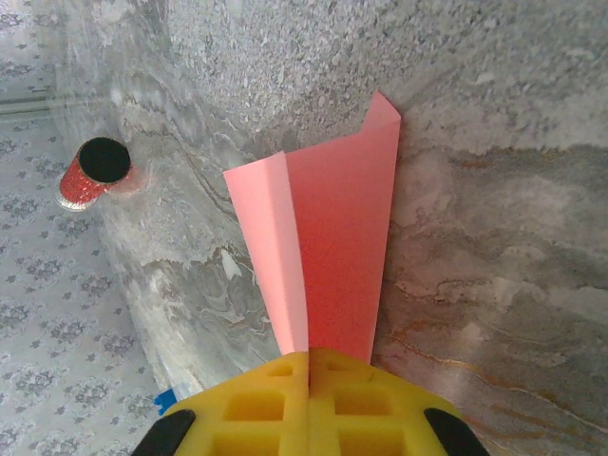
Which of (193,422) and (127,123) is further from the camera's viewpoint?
(127,123)

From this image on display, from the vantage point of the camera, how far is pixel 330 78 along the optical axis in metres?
0.103

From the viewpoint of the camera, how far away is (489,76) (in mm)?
70

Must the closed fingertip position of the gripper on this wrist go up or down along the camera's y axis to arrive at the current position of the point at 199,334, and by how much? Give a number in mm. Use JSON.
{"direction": "down", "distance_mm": 52}

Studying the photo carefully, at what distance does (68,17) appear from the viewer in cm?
33.0

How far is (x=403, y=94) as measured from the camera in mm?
86

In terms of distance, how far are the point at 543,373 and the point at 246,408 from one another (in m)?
0.064

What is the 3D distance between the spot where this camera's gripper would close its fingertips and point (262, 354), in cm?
12.1

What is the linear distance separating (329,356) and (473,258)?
40mm

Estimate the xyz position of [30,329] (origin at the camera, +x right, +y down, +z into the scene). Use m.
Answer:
(-0.445, 0.163, 0.595)

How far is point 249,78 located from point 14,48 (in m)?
0.641

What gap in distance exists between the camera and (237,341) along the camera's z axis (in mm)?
235

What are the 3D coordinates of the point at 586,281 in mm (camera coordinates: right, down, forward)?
(52, 10, 68)

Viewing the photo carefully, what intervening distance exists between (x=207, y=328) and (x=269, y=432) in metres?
0.236

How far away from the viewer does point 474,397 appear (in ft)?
0.319

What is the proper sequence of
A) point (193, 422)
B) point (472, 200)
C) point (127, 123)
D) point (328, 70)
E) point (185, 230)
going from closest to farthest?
point (193, 422) → point (472, 200) → point (328, 70) → point (185, 230) → point (127, 123)

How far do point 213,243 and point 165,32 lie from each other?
0.111 metres

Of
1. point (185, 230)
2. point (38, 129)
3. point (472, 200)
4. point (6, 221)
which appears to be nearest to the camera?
point (472, 200)

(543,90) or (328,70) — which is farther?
(328,70)

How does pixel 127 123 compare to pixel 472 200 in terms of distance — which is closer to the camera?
pixel 472 200

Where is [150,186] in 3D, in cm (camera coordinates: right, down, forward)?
(-11.9, -3.2, 28.4)

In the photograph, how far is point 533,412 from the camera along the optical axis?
0.279 ft

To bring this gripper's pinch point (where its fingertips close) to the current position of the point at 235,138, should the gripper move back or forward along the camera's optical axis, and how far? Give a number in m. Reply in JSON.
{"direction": "forward", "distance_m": 0.062}

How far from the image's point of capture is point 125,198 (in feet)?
1.208

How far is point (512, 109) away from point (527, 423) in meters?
0.072

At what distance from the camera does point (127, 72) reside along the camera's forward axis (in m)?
0.243

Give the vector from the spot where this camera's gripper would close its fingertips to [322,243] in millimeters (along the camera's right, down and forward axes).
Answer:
(4, -31, 7)
